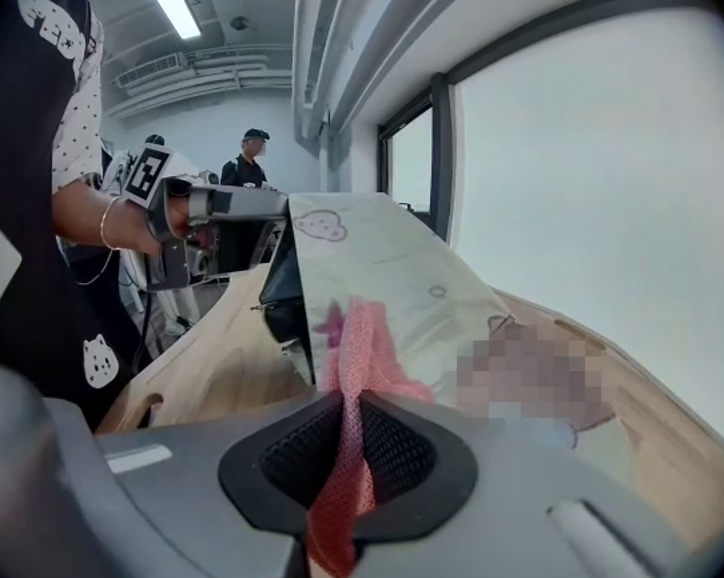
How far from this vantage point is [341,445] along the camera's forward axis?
0.302ft

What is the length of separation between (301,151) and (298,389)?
117.64 inches

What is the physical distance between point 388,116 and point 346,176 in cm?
69.8

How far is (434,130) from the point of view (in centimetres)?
95.4

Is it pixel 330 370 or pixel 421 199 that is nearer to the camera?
pixel 330 370

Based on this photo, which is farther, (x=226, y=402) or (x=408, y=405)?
(x=226, y=402)

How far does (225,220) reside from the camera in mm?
171

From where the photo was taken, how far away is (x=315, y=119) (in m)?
1.75

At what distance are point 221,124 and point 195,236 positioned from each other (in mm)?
3207

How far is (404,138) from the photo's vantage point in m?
1.39

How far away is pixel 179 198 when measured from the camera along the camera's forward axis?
13.3 centimetres

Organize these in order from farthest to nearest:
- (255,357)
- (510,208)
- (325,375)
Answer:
(510,208), (255,357), (325,375)

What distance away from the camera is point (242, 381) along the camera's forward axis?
7.72 inches

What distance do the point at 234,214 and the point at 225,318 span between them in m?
0.25

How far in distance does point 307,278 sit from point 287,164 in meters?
2.91

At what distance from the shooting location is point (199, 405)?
0.15m

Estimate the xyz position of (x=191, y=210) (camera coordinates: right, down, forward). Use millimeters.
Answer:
(-153, -73, 141)

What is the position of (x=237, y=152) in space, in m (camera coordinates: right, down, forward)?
(-1.623, -1.815, 2.080)

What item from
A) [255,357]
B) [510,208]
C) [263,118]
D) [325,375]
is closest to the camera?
[325,375]

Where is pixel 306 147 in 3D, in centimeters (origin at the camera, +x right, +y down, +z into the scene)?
(-72.6, -191.3, 232.6)

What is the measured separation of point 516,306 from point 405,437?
47.7 centimetres

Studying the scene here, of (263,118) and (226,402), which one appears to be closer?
(226,402)

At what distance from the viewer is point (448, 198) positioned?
3.476 ft
